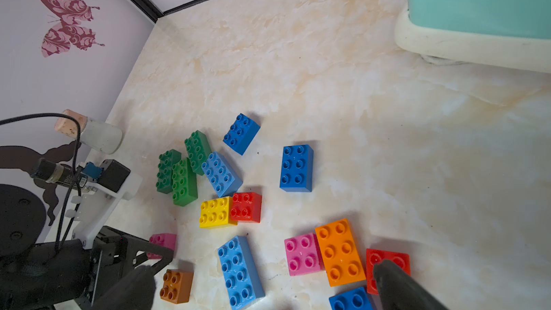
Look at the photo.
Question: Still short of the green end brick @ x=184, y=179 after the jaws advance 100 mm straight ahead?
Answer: Yes

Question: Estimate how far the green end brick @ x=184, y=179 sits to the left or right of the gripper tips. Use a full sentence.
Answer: Measured sideways from the fingers, the position of the green end brick @ x=184, y=179 is 129 mm left.

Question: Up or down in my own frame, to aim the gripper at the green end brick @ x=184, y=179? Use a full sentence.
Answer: For pointing at the green end brick @ x=184, y=179, the required vertical shift in the gripper's own frame is down.

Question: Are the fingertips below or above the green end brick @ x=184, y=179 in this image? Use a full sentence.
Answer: The fingertips appear below the green end brick @ x=184, y=179 in the image.

